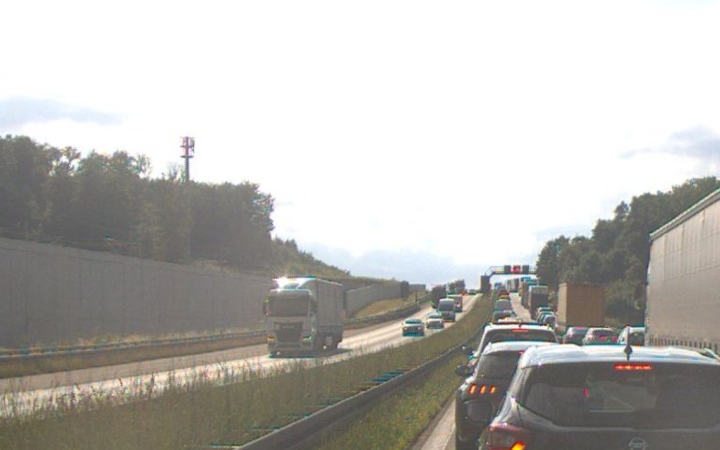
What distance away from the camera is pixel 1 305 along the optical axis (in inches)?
3018

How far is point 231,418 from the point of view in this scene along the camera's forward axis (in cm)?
1248

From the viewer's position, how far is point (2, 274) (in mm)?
76970

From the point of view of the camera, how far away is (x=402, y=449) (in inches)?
742

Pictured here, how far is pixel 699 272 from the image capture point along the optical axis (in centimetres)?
2884

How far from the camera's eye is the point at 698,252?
29.1 metres

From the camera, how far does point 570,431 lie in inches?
284

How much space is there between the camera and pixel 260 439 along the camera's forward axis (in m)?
11.8

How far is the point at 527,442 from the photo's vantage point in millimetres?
7438

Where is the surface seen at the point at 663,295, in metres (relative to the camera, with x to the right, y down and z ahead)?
(7.12, 1.55, 34.90)
